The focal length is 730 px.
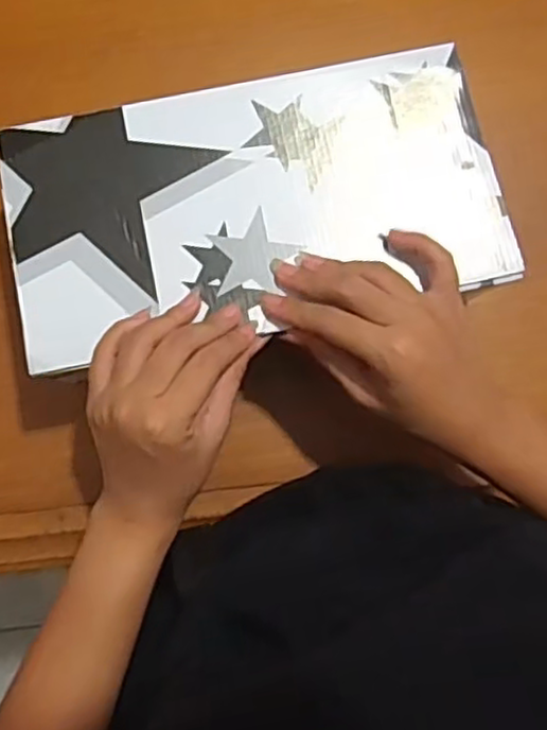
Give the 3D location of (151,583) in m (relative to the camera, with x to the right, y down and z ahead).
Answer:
(-0.063, 0.108, 0.394)

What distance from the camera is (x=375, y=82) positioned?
1.363 ft

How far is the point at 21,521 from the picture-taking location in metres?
0.488

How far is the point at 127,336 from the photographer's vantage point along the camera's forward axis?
38.1 centimetres

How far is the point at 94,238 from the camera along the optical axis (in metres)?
0.402

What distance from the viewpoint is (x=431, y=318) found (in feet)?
1.241

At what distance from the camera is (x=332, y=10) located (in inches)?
20.16

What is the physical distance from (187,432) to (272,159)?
0.162 metres

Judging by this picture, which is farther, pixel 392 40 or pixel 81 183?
pixel 392 40

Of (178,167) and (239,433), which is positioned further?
(239,433)

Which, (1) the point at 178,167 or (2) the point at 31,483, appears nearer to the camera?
(1) the point at 178,167

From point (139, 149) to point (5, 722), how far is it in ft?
0.961

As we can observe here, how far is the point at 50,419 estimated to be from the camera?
0.492m

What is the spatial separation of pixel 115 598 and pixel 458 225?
26.7 centimetres

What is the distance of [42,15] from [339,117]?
0.262 meters

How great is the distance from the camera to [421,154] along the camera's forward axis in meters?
0.414

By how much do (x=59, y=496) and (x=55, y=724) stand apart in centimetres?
15.6

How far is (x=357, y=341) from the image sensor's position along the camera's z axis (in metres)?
0.375

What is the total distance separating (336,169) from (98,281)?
5.95 inches

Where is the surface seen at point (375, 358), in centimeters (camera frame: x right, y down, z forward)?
(5.0, -0.5, 37.1)

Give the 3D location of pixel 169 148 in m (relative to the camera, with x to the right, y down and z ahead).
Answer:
(-0.061, -0.126, 0.408)
